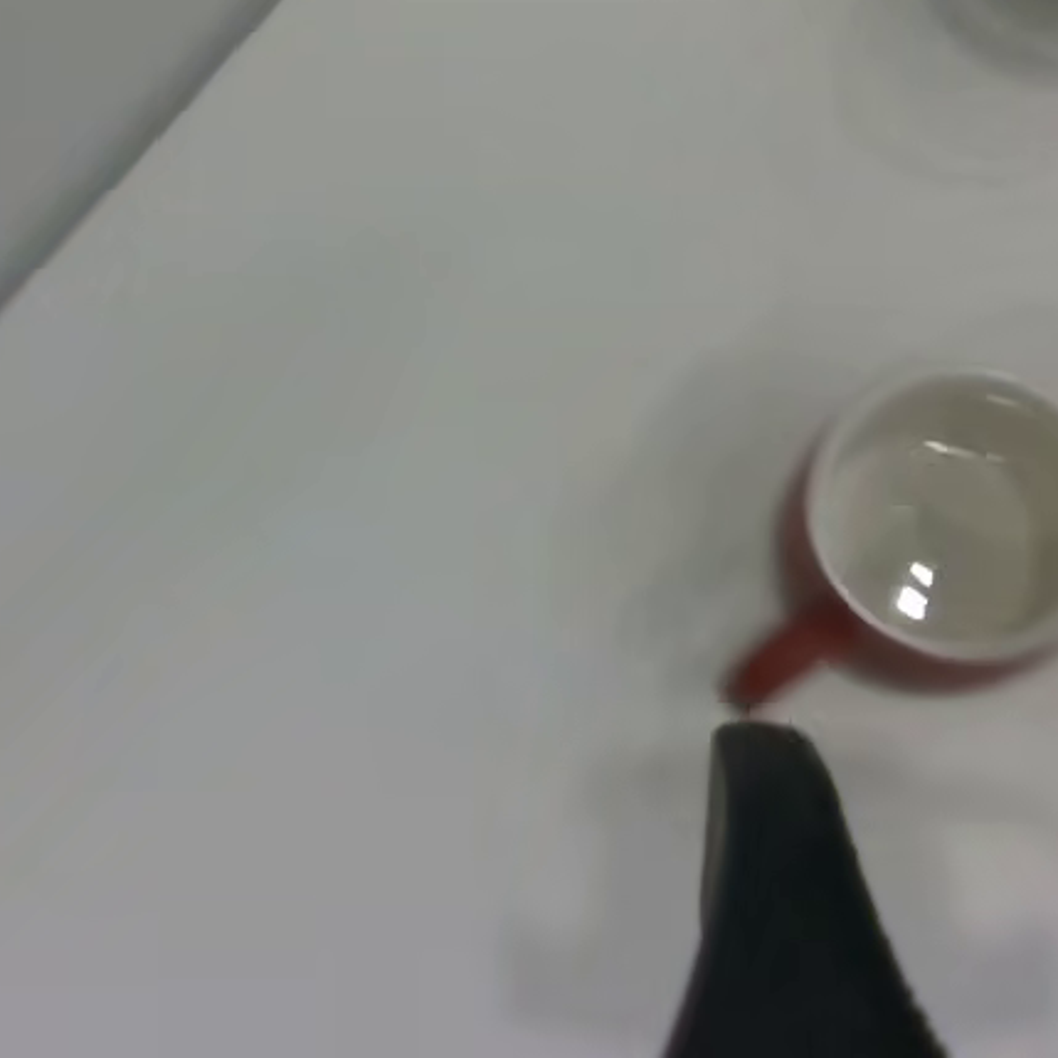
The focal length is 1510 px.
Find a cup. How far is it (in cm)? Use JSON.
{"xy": [953, 521], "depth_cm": 48.7}
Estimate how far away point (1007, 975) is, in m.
0.470
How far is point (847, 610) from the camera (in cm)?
46.3
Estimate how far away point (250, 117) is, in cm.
58.5
